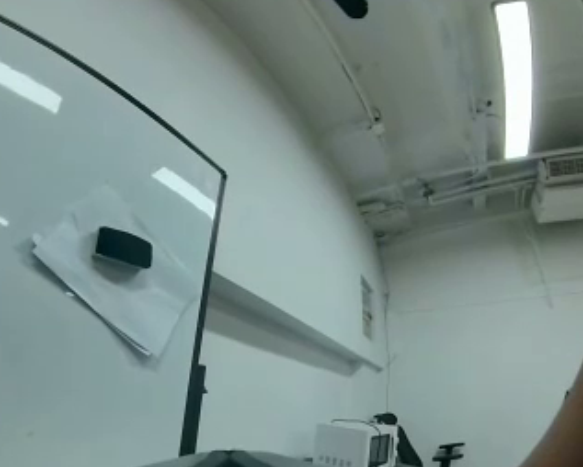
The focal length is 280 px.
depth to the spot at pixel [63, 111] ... 459 millimetres.
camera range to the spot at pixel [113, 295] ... 435 millimetres.
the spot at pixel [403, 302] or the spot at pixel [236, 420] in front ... The spot at pixel [236, 420].
